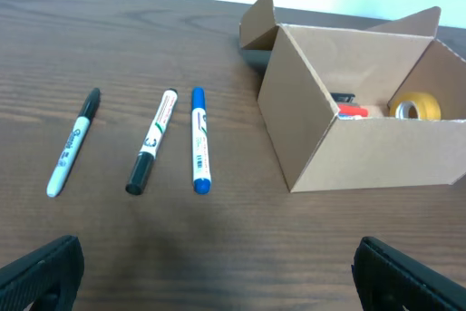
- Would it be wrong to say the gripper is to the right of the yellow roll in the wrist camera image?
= yes
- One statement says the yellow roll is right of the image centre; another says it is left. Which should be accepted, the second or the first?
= the first
